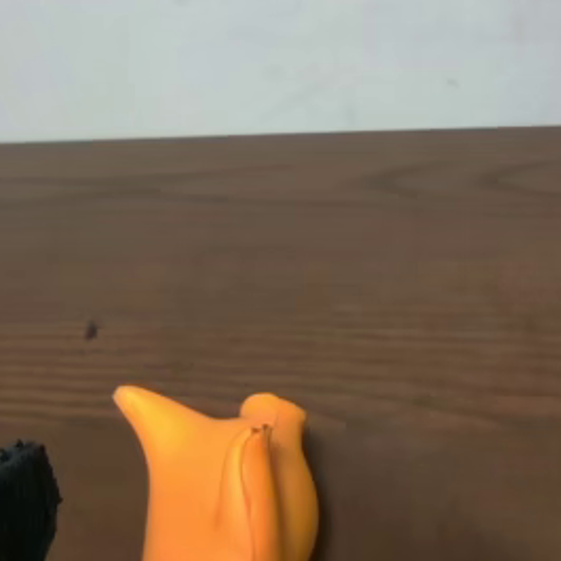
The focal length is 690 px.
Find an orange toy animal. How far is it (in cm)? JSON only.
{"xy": [228, 540], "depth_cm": 20.3}
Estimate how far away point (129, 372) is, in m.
0.364
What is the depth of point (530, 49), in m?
0.572
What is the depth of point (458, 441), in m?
0.314
